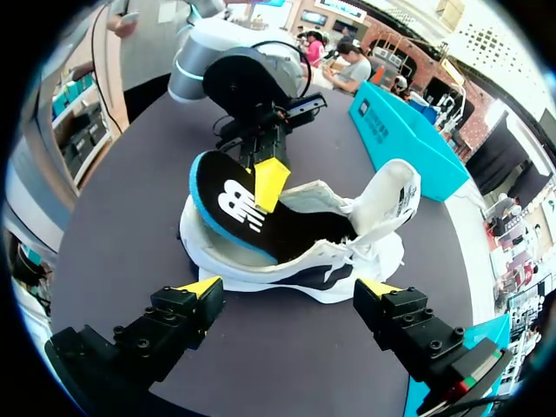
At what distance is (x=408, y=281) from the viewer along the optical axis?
0.266 metres

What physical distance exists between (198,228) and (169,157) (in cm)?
24.4

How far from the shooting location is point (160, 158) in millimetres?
267

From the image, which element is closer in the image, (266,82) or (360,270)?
(266,82)

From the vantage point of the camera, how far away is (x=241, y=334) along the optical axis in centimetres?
17.3

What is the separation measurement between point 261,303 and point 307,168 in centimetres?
24.9

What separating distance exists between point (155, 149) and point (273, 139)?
287 millimetres

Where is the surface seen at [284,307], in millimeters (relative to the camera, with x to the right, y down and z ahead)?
(-7, 114, 204)

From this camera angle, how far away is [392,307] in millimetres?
63

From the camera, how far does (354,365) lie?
17.4 cm

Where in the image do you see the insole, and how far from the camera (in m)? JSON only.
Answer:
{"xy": [228, 201], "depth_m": 0.108}

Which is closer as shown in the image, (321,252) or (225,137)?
(321,252)

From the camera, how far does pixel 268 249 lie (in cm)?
13.3

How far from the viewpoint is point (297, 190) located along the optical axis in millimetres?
167

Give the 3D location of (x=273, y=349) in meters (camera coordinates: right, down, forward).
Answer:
(-0.020, 0.160, 0.171)

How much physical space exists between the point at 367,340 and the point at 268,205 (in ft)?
0.767

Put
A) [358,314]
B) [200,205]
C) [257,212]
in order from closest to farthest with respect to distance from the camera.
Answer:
[200,205] < [257,212] < [358,314]

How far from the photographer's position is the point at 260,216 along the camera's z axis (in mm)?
134
